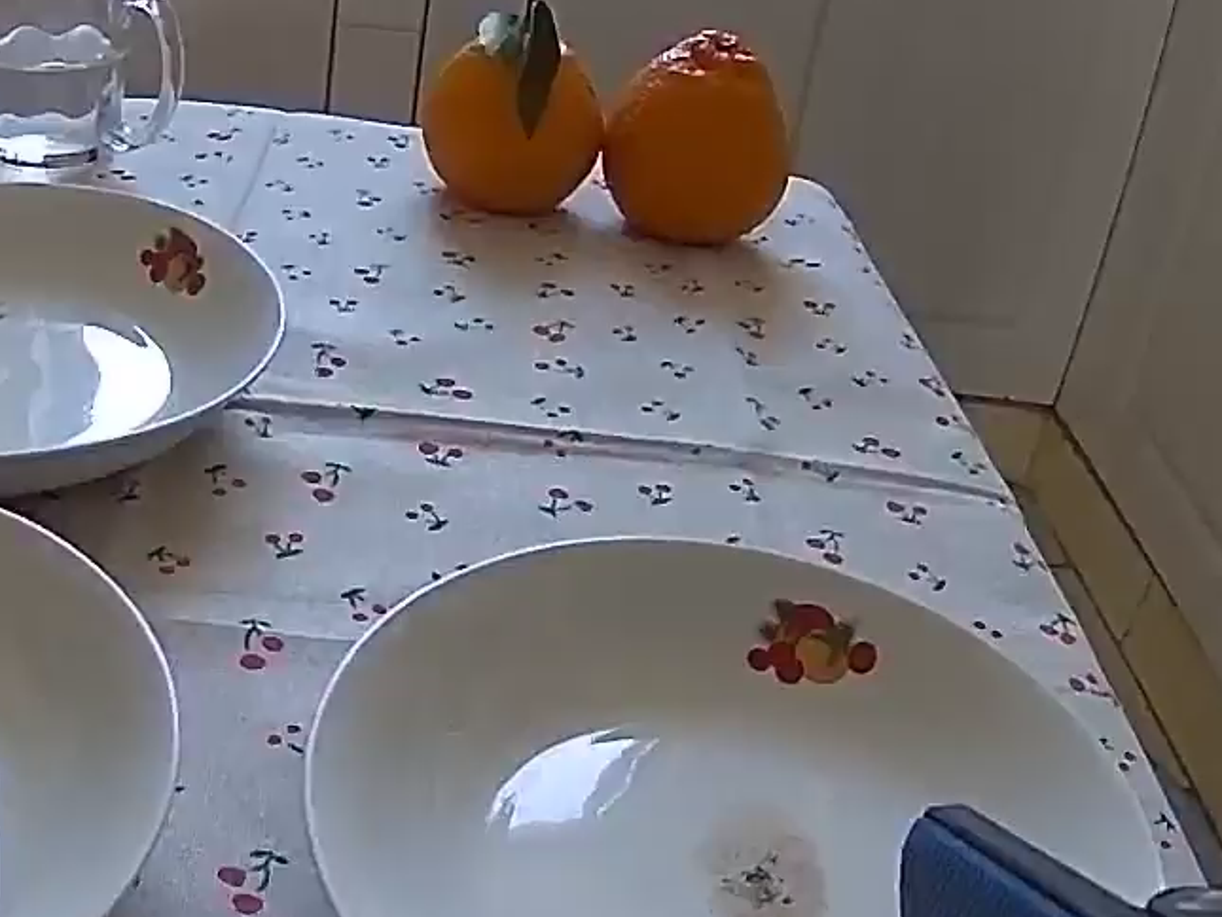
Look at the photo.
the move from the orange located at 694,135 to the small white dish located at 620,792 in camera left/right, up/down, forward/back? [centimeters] 6.3 cm left, 21.4 cm down, 26.3 cm back
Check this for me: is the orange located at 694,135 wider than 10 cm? nope
